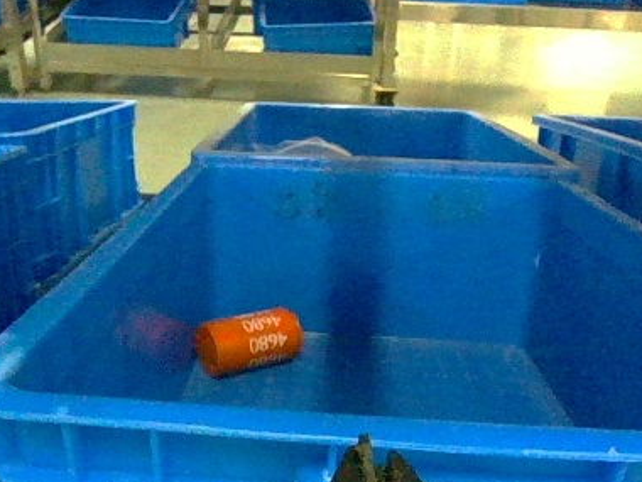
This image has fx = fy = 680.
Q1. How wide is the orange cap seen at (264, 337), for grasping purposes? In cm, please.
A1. 4.5 centimeters

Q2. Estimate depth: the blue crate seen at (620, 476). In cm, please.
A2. 19.1 centimeters

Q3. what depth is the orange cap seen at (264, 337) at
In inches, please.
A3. 21.9 inches

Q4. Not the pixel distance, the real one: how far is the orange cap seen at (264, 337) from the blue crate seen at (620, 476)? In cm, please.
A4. 38.4 centimeters

